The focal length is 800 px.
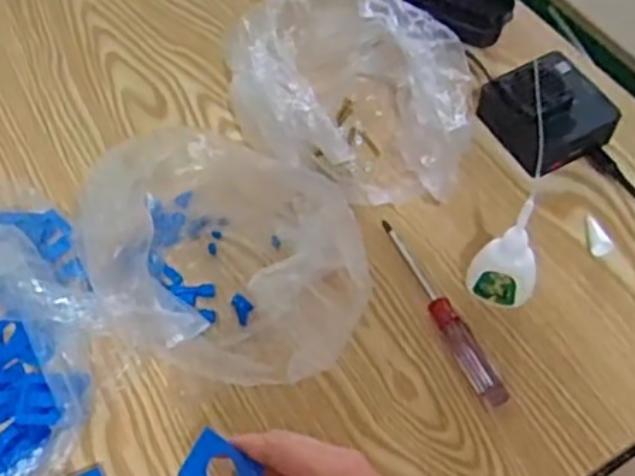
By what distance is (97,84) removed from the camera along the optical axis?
0.665m

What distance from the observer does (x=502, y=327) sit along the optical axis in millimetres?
546

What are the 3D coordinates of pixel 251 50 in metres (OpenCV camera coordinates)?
(-0.048, -0.136, 0.582)

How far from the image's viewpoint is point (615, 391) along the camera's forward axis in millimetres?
521

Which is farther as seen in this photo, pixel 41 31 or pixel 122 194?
pixel 41 31

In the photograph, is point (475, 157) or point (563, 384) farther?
point (475, 157)

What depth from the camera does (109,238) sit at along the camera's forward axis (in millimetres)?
473

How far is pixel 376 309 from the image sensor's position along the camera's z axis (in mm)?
553

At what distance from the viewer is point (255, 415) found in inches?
20.26

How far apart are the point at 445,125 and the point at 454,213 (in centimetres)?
7.7

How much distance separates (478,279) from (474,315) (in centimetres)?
2.7

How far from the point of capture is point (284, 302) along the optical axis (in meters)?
0.534

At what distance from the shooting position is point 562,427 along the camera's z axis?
20.15 inches

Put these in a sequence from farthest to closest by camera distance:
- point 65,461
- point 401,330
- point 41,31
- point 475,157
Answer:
1. point 41,31
2. point 475,157
3. point 401,330
4. point 65,461

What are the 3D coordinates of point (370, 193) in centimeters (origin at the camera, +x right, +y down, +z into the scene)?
(3.7, -3.1, 57.1)

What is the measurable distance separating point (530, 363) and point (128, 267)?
267 mm

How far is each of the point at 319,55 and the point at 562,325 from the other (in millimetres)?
273

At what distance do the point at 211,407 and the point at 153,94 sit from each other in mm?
278

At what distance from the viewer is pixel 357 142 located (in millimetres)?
623

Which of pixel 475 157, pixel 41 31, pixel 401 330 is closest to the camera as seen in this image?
pixel 401 330

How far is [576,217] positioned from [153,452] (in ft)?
1.102

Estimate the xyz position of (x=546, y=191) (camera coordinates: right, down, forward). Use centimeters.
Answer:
(16.7, -3.4, 60.1)

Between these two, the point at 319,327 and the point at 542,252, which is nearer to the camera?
the point at 319,327
